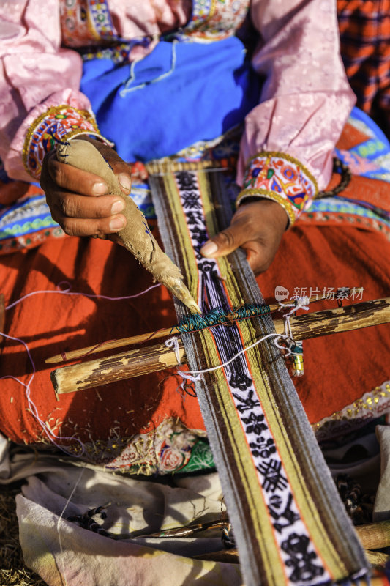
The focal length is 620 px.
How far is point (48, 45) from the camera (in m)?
0.643
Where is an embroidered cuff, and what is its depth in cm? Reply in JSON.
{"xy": [279, 182], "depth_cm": 61.5}
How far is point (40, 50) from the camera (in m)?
0.644
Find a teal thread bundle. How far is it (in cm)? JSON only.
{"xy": [219, 317], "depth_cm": 51.2}
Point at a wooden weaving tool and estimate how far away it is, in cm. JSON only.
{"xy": [133, 224], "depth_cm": 49.4}
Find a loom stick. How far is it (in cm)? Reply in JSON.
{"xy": [167, 356], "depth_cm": 48.0}
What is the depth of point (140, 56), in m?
0.668
